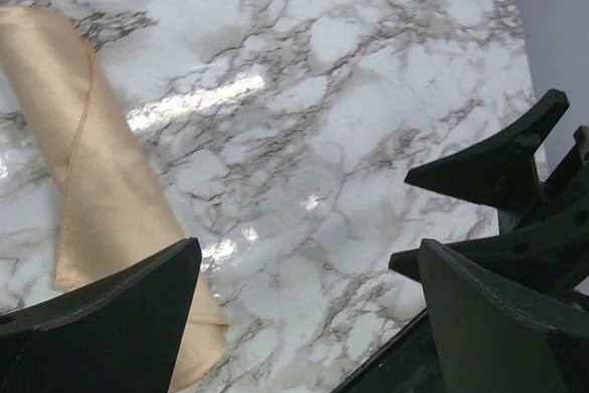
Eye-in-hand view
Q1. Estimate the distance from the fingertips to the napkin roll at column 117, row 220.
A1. It measures 7in.

